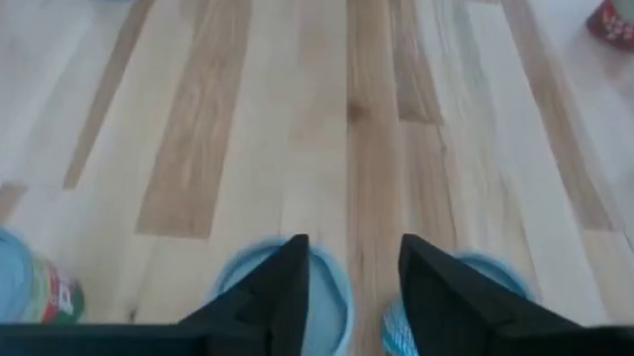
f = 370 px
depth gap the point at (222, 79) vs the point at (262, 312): 24 centimetres
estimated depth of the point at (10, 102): 26 centimetres
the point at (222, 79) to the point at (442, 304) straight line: 27 centimetres
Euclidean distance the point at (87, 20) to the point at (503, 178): 36 centimetres
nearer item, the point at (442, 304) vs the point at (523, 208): The point at (442, 304)
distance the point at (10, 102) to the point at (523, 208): 37 centimetres
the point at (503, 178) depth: 28 centimetres
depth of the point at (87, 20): 31 centimetres
